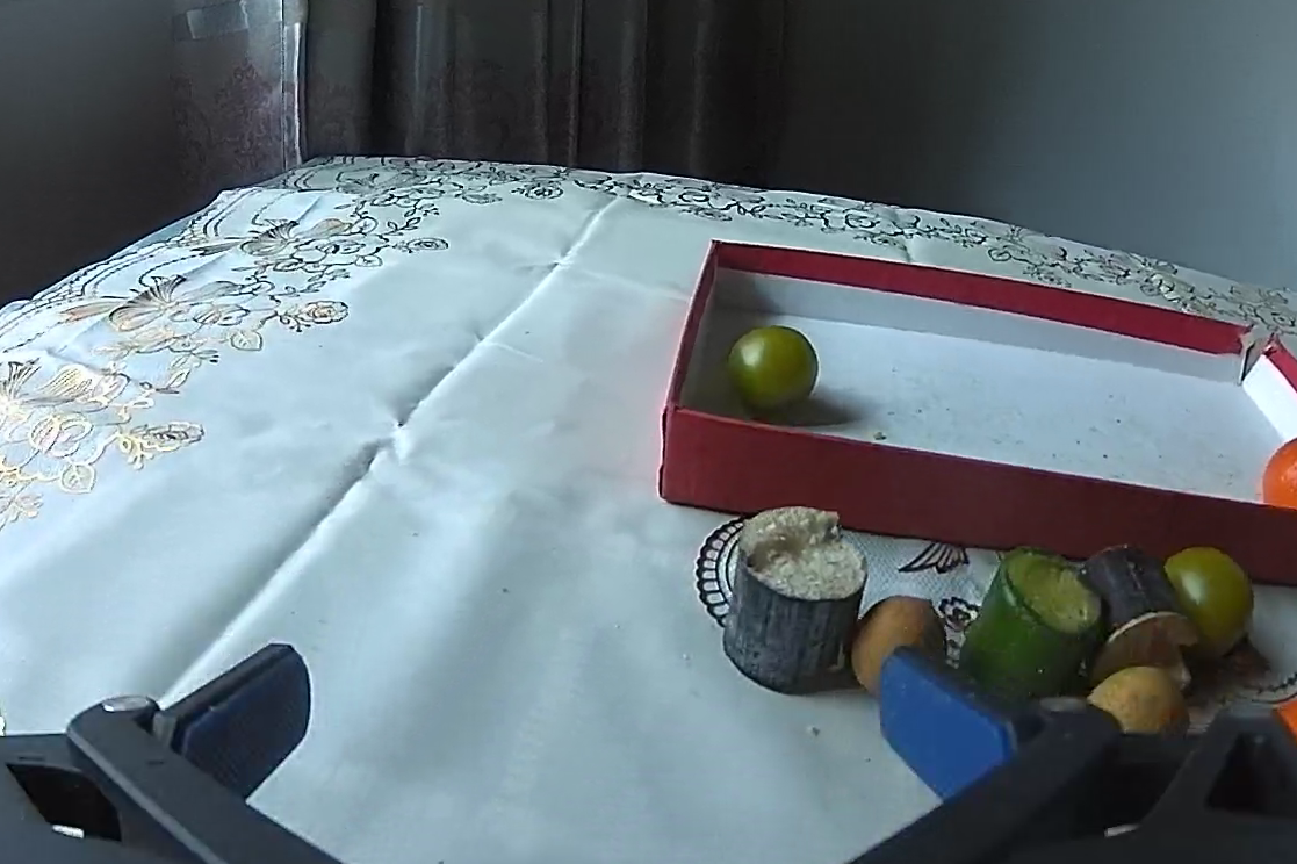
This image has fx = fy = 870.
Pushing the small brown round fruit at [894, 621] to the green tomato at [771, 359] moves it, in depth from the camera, farther
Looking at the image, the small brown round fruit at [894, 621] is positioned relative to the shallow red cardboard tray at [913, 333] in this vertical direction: down.
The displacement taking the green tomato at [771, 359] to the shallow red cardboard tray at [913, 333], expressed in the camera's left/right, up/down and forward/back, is 0.091 m to the right, 0.023 m up and 0.090 m forward.
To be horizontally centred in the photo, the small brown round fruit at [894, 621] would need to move left.
